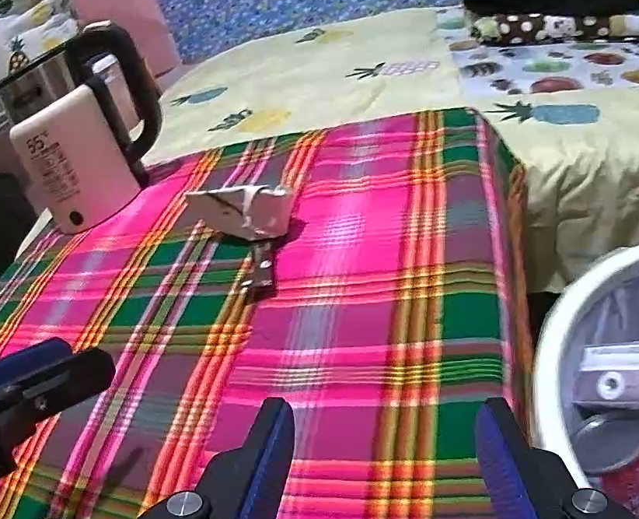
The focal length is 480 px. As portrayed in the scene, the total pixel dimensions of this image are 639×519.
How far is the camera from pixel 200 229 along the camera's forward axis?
0.45 metres

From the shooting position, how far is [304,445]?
0.772 ft

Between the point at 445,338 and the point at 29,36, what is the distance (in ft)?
3.95

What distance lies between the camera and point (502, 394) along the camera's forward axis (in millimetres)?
227

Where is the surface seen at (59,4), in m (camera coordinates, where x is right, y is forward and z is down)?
(-0.722, 1.030, -0.695)

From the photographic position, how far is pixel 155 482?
241 mm

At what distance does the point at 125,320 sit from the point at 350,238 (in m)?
0.20

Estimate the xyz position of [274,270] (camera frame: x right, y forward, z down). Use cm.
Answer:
(-3.4, 35.9, 0.8)

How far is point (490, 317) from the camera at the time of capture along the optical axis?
10.45 inches

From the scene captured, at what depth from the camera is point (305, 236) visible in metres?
0.39

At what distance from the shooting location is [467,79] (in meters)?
0.80

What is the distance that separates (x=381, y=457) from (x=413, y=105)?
64.8 centimetres

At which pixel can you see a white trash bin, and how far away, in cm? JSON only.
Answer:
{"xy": [555, 321], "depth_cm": 24.0}

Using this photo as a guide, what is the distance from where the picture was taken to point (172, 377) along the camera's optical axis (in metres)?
0.30

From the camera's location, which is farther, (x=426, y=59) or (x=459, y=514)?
(x=426, y=59)

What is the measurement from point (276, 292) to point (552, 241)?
40.6 centimetres

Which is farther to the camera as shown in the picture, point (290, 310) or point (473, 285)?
point (290, 310)
